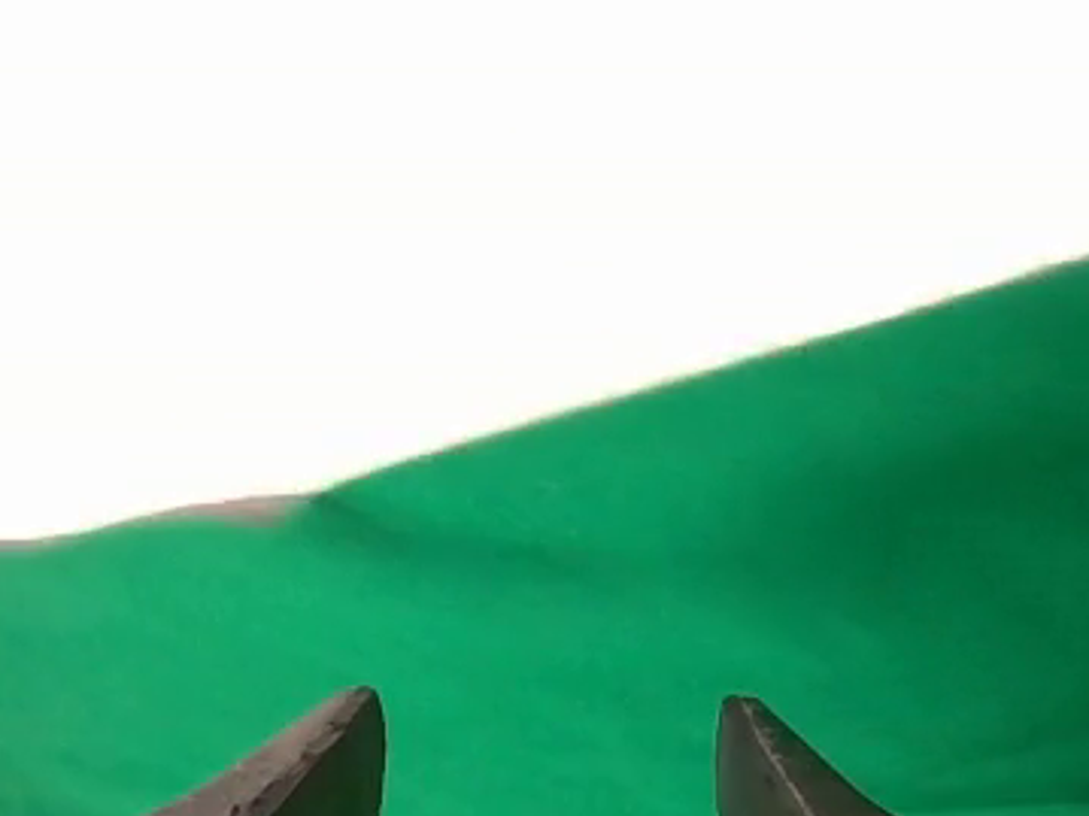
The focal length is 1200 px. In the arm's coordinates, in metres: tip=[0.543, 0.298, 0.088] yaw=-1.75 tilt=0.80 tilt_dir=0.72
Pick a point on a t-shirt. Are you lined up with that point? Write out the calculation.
T-shirt: pixel (808, 611)
Where the gripper would land if lowered vertically: (762, 590)
Error right in the picture ≈ 0.008 m
Error up in the picture ≈ -0.002 m
Picture right, in the arm's axes = (cos(yaw), sin(yaw)) = (cos(-1.75), sin(-1.75)) = (-0.178, -0.984)
Picture up, in the arm's axes = (-sin(yaw), cos(yaw)) = (0.984, -0.178)
Move = error right × picture right + error up × picture up = 0.008 × (-0.178, -0.984) + (-0.002) × (0.984, -0.178) = (-0.003, -0.008) m
Target = tip + move = (0.543, 0.298) + (-0.003, -0.008) = (0.540, 0.290) m
Distance to move = √((-0.003)² + (-0.008)²) = 0.009 m
Lined up (within 0.02 m)? 0.009 < 0.02, so yes
